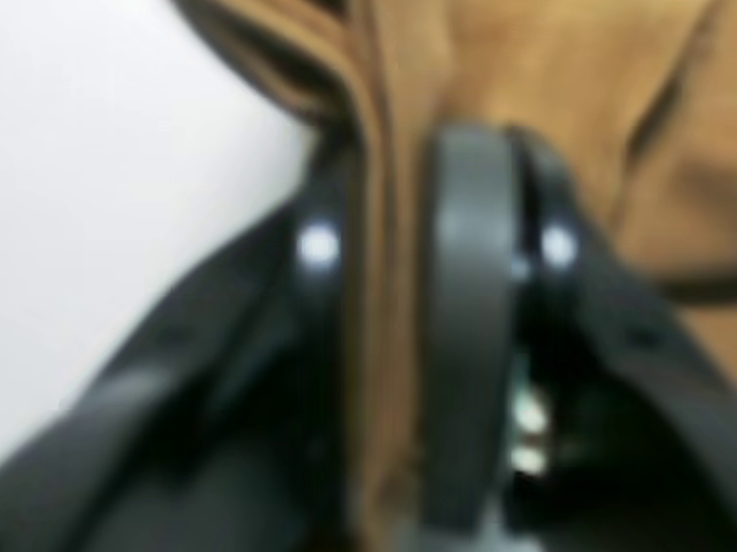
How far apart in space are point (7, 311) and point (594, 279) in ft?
0.439

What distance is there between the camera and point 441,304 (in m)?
0.096

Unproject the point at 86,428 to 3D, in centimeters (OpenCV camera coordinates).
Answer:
(-2.2, 1.2, 7.7)

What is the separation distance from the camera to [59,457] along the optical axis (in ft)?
0.242

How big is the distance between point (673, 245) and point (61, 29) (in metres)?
0.123

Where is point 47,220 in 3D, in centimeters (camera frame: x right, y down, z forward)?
(-6.2, -1.1, 19.0)

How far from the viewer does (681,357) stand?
8.5 cm

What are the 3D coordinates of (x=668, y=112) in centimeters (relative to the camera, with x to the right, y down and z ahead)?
(5.6, -3.0, 17.6)

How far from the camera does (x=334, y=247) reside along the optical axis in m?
0.098

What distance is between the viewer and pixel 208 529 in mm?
86

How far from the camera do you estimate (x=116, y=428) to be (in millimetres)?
76

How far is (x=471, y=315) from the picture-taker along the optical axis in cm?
9.7

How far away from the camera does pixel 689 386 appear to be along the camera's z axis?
0.261 feet

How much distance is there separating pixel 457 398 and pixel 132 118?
4.42 inches

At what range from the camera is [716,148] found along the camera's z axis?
6.91 inches
